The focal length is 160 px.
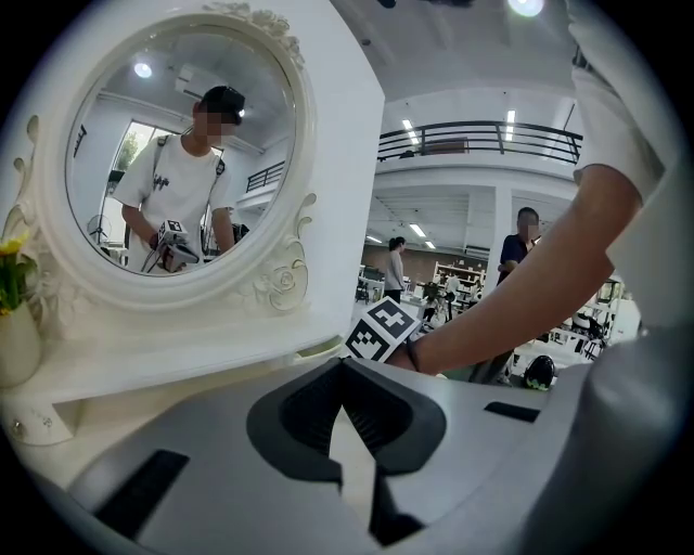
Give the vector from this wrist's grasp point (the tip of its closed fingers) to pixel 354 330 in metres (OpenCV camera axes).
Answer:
(0.006, 0.016, 0.102)

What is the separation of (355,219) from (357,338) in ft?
1.701

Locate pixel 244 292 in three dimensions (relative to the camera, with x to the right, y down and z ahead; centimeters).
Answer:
(-20.5, 2.9, 30.8)

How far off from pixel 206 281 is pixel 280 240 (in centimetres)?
17.2

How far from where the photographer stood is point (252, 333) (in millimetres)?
290

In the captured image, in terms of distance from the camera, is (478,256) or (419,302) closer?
(419,302)

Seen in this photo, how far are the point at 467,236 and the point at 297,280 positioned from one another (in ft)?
17.055

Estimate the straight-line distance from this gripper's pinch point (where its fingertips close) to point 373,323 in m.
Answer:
0.091

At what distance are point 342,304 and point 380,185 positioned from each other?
2.607 m

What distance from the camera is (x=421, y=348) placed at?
190mm

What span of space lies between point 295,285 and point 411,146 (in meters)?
3.420

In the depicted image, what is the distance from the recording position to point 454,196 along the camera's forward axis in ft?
8.050

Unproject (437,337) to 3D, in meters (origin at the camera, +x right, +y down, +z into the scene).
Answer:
(0.121, 0.077, 0.185)

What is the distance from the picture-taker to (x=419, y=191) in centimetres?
236.9

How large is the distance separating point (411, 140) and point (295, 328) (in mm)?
3630

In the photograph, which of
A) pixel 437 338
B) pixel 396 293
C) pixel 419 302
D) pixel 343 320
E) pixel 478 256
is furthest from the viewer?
pixel 478 256

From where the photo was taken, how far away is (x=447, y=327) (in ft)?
0.608

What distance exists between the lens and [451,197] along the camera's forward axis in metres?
2.536

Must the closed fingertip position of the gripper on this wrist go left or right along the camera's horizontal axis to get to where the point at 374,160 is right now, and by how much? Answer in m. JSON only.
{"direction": "right", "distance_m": 0.140}

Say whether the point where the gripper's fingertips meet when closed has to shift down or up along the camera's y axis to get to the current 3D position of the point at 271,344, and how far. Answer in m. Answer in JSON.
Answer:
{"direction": "down", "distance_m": 0.063}

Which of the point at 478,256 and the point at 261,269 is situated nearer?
the point at 261,269

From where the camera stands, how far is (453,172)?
180.8 centimetres

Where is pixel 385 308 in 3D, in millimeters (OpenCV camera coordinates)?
(58, 42, 219)

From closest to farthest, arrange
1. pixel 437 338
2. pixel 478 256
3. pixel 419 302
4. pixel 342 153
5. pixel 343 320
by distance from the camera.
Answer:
pixel 437 338
pixel 342 153
pixel 343 320
pixel 419 302
pixel 478 256

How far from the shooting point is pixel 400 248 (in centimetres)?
226.6

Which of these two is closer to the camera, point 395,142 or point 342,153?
point 342,153

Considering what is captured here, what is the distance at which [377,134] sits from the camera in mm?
647
